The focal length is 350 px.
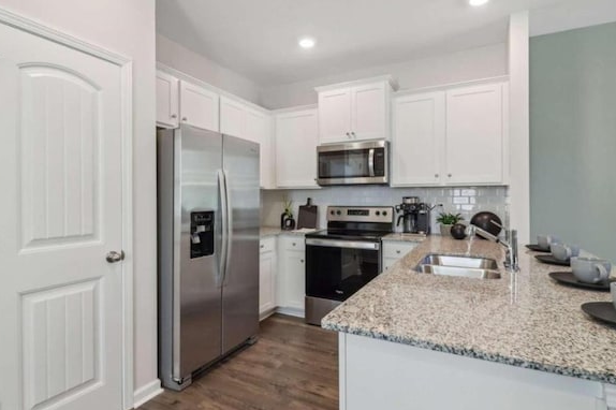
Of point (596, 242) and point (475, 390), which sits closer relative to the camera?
point (475, 390)

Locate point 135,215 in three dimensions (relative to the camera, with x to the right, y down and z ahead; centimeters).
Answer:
(-104, 6, 205)

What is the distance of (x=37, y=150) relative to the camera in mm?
1604

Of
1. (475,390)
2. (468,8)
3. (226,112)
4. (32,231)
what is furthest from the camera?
(226,112)

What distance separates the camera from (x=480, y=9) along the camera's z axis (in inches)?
107

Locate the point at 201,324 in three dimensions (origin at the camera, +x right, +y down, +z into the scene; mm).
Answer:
(-754, 844, 2401)

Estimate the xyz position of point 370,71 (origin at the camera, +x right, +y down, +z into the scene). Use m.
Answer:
(0.70, -1.49, 3.92)

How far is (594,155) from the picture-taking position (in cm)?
297

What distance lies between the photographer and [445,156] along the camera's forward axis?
334 cm

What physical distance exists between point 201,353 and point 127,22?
219 centimetres

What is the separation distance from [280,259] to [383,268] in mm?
1104

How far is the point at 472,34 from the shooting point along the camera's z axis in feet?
10.4

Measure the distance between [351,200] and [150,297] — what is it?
244cm

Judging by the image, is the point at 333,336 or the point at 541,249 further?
the point at 333,336

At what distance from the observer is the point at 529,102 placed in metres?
3.16

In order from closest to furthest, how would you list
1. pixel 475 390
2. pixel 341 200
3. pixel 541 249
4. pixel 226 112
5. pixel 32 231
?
1. pixel 475 390
2. pixel 32 231
3. pixel 541 249
4. pixel 226 112
5. pixel 341 200

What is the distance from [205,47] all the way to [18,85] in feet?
6.86

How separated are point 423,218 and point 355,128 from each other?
115 centimetres

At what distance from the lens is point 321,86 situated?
13.0ft

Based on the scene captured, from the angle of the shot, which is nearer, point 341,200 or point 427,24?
point 427,24

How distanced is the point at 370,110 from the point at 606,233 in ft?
7.42

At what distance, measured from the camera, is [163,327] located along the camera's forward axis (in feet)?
7.49

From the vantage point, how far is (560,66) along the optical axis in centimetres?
307
